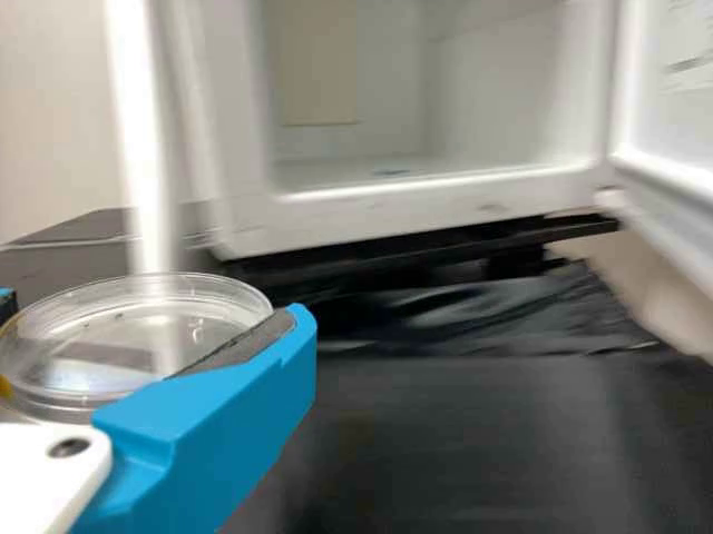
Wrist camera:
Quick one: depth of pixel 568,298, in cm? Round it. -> 36 centimetres
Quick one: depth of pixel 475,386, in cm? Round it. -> 26 centimetres
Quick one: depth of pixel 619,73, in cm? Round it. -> 37 centimetres
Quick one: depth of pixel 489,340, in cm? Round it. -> 31 centimetres
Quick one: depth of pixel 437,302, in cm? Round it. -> 37 centimetres
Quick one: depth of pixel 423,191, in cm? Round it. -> 35 centimetres
